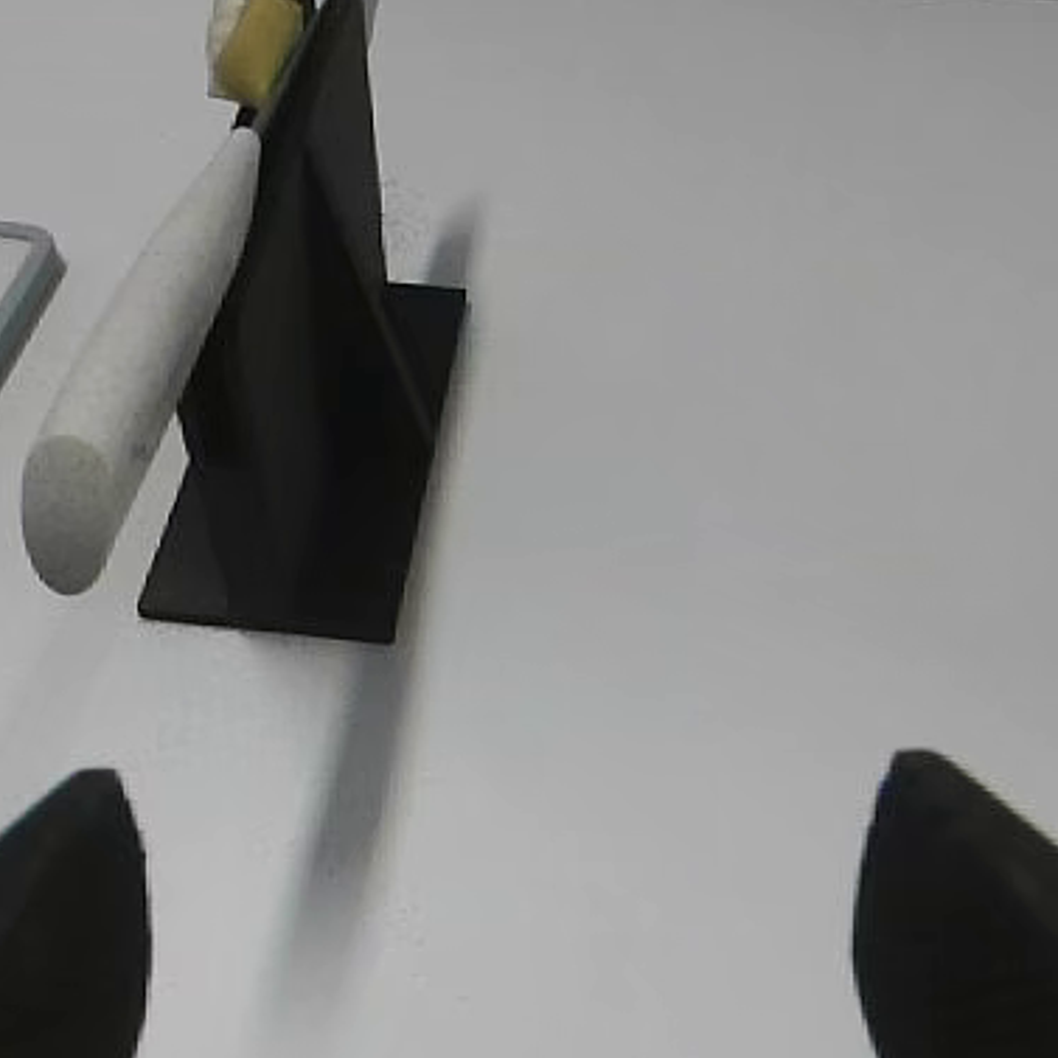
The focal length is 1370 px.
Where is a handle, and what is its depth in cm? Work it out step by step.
Position in the image: (138, 340)
Endpoints: (92, 332), (186, 376)
Apparent span = sqrt((186 - 92)**2 + (376 - 332)**2) = 104 px
Real span ~ 2.1 cm
Distance from the camera = focal length * real span / apparent span = 1370 * 2.1 / 104 = 27.7 cm
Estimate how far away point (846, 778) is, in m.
0.41
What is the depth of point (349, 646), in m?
0.44
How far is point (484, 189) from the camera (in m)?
0.57
